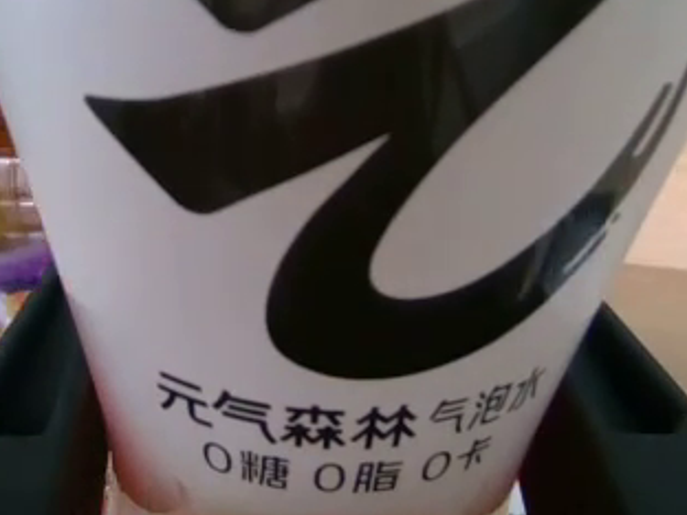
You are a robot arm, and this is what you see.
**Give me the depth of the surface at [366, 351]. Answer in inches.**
2.6 in

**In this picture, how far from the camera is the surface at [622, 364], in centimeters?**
9.4 cm

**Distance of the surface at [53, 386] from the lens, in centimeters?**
8.5 cm

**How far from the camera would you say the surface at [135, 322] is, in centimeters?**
6.9 cm

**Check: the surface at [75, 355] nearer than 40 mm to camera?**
no

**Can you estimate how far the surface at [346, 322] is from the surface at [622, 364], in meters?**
0.046 m

